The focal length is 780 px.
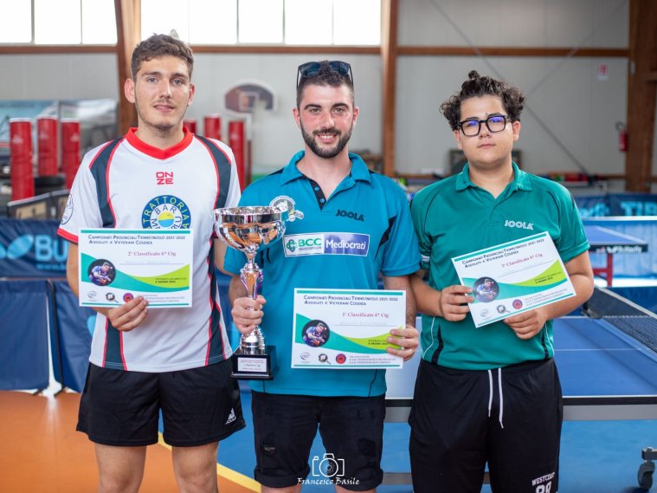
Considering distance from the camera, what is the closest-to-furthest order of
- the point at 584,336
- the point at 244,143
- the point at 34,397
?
1. the point at 584,336
2. the point at 34,397
3. the point at 244,143

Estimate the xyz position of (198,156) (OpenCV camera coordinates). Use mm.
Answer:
(-500, -347, 3023)

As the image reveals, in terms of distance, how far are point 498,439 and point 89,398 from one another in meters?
1.53

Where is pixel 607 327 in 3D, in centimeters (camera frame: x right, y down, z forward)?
(162, 47, 457)

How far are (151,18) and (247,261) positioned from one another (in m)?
17.1

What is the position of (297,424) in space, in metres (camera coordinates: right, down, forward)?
(-0.11, 0.62, 2.76)

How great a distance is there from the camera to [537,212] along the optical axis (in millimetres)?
2820

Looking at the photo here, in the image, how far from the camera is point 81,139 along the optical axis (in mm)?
18313

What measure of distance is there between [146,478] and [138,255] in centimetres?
251

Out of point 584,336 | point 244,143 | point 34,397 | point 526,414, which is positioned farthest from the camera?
point 244,143

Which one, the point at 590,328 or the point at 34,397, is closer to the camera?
the point at 590,328

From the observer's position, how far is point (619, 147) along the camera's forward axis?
1873 centimetres

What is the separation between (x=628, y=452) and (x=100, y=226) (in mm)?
3967

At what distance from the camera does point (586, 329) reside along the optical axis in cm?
455

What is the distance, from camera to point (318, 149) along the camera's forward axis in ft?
8.96

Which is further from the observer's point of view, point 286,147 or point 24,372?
point 286,147

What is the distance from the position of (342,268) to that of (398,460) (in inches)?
108

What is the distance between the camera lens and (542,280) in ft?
9.02

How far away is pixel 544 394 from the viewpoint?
2.79 meters

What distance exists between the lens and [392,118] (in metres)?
18.2

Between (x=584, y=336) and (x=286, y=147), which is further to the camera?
(x=286, y=147)

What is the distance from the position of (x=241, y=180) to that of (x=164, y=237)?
1485cm

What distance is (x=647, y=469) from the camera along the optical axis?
15.2 ft
